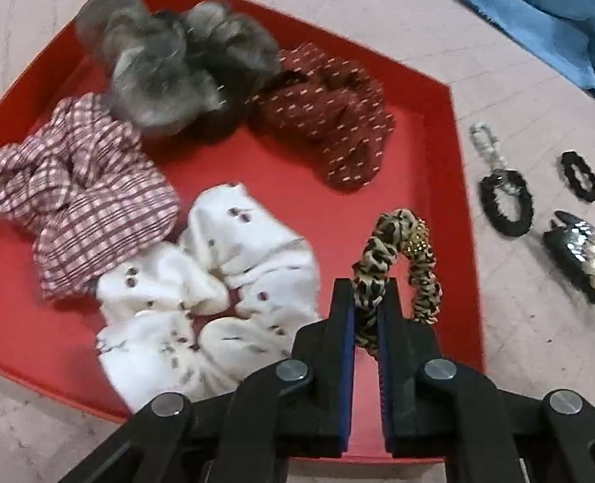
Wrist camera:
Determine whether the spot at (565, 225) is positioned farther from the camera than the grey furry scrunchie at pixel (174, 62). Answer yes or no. Yes.
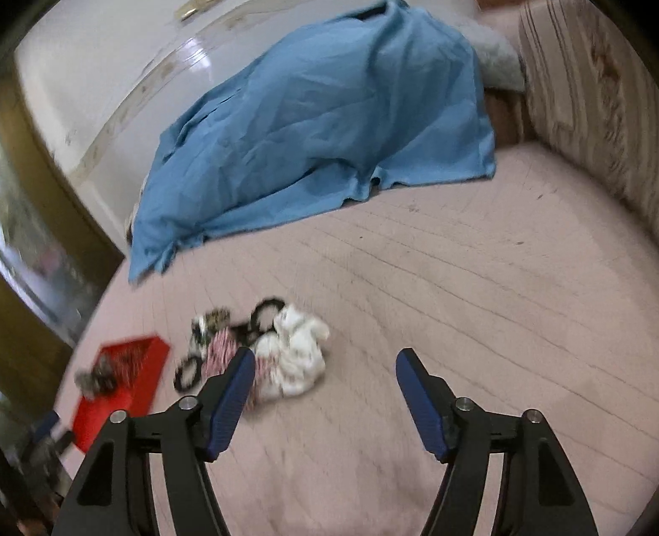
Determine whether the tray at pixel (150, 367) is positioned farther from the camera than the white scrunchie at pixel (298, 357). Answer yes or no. Yes.
